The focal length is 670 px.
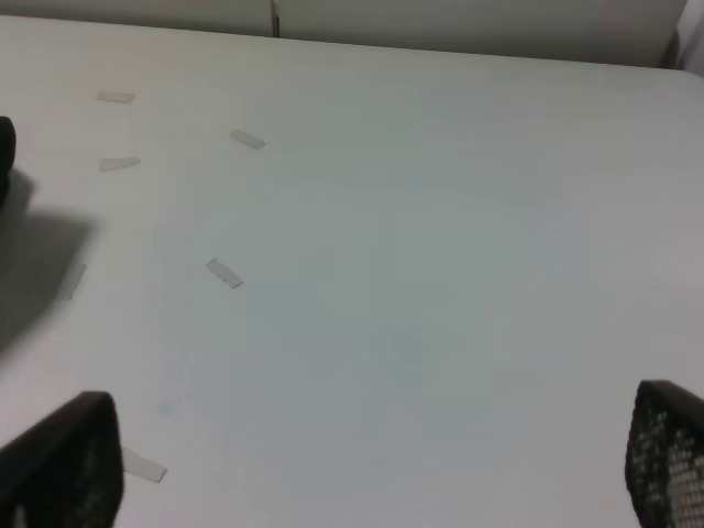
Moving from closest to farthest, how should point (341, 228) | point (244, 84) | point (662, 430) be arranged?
1. point (662, 430)
2. point (341, 228)
3. point (244, 84)

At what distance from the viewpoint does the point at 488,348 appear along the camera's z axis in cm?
43.5

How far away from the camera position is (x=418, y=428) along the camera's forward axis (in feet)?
1.283

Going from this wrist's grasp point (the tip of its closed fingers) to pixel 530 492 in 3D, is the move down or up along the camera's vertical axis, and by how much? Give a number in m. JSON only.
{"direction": "down", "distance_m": 0.094}

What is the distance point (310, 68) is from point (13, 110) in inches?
10.41

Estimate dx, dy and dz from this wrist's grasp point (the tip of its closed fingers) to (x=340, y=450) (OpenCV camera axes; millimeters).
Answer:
(-10, 75, 259)

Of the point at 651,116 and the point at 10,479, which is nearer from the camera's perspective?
the point at 10,479

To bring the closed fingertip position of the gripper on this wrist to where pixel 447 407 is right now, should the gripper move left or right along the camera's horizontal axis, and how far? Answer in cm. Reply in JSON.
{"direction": "right", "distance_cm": 5.3}

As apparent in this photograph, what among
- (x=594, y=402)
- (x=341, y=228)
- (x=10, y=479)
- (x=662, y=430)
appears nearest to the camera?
(x=10, y=479)

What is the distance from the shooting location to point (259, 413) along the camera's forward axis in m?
0.393

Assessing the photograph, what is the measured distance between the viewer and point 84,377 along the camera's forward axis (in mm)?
405

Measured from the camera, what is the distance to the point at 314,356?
1.390 feet

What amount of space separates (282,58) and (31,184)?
0.864 ft

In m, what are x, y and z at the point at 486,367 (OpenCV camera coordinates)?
(0.083, 0.065, 0.424)

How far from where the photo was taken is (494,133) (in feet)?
1.960

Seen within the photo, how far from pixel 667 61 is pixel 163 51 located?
520 mm

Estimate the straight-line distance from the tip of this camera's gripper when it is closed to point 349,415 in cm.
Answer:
28.1

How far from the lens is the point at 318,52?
26.29 inches

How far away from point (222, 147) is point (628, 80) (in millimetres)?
403

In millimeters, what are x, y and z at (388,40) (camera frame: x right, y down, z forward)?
(36, -233, 699)

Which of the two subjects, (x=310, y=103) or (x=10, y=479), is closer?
(x=10, y=479)

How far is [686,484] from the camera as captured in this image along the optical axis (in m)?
0.106

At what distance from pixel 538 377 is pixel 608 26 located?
0.437 meters

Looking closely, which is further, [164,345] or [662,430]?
[164,345]

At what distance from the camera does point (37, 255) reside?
46.9cm

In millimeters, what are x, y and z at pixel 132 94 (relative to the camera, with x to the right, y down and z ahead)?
(-198, -152, 603)

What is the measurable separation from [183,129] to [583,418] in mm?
391
